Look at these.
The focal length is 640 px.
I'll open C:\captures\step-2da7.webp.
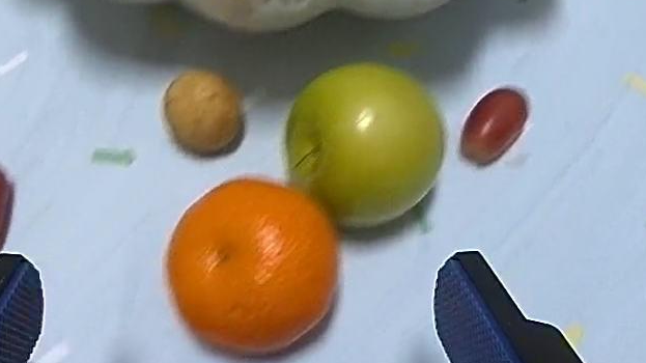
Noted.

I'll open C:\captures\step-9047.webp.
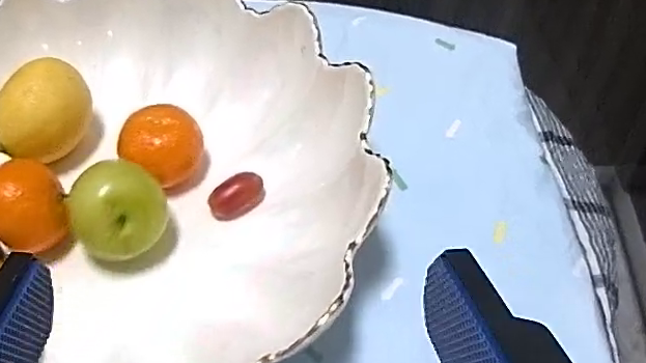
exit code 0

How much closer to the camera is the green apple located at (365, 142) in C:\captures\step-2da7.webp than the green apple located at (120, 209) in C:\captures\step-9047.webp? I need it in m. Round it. 0.11 metres
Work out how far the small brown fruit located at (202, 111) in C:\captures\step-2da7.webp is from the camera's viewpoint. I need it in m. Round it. 0.20 metres
